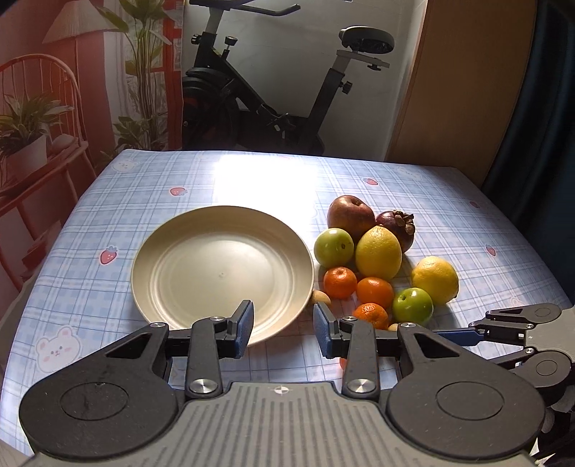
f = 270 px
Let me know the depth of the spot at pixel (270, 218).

Roughly 33.3 centimeters from the viewpoint.

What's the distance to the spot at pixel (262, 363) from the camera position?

The depth is 22.9 centimeters.

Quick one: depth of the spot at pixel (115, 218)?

Depth: 34.2 centimeters.

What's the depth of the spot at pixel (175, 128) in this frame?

Approximately 103.0 centimeters.

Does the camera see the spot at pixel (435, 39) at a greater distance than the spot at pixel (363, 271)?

yes

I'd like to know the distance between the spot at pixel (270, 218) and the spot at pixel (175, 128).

Just about 95.7 centimeters.

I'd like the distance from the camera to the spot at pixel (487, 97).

Looks like 47.8 centimeters.

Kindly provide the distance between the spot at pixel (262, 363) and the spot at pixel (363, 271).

About 14.9 centimeters apart.

